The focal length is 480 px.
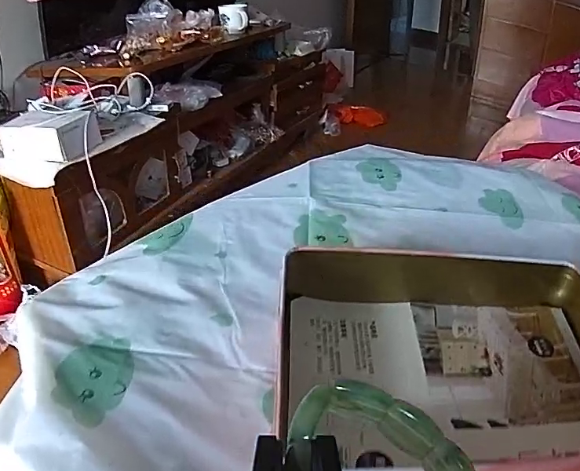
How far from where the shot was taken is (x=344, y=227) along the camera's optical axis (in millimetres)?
380

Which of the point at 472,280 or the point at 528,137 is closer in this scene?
the point at 472,280

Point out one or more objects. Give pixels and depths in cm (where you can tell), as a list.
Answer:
- cluttered wooden cabinet (169, 137): 131.5 cm
- green jade bracelet (412, 445)

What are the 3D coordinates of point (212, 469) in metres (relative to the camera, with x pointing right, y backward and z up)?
(-0.036, -0.202, -0.107)

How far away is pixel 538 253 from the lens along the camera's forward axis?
0.37 metres

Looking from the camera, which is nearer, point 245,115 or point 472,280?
point 472,280

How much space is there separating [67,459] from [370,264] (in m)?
0.20

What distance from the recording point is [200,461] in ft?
0.67

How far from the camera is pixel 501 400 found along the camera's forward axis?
0.24 m

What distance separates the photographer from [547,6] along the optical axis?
2.36m

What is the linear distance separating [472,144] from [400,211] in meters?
2.15

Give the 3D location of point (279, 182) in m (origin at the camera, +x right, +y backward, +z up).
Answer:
(-0.009, -0.433, 0.048)

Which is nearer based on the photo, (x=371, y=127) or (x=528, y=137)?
(x=528, y=137)

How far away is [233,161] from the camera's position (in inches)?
64.25

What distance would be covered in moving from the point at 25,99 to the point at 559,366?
4.802ft

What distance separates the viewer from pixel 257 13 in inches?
68.68

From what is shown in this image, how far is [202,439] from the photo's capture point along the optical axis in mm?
215

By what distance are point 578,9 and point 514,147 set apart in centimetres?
214.7
